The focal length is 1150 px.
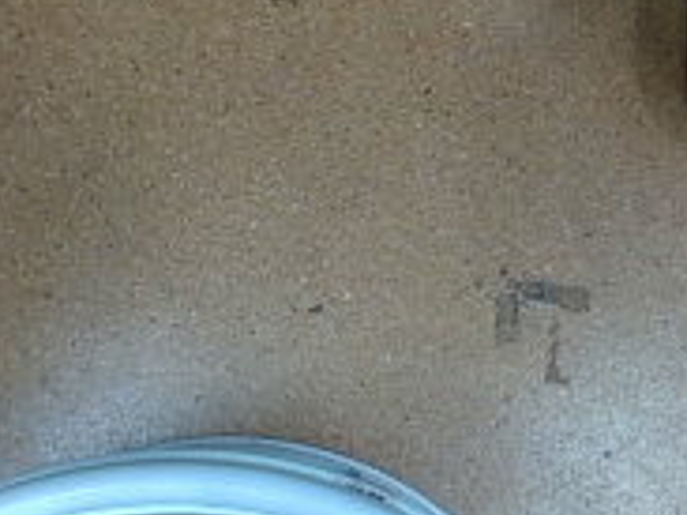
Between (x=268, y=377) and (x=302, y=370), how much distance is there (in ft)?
0.051

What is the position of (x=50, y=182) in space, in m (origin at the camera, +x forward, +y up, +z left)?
(0.540, 0.034, 0.131)

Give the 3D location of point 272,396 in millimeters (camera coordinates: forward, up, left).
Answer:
(526, -63, 32)

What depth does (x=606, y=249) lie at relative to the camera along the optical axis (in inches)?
20.97

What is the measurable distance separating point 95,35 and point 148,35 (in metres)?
0.024

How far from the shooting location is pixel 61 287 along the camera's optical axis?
53.4 cm

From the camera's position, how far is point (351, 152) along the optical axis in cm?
54.0

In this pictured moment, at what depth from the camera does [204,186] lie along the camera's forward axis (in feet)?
1.769

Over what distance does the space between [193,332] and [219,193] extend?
0.213 ft

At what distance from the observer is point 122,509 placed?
34.2 cm

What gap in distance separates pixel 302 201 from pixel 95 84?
0.352 ft

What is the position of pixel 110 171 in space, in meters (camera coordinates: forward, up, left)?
(0.540, 0.039, 0.105)

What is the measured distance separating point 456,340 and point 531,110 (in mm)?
115

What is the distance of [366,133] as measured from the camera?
0.541 m

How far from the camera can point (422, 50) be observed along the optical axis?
0.546m

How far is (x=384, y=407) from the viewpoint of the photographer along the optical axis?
0.524 metres

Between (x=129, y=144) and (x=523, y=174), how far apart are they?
18.2cm

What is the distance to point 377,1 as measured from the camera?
0.550 metres
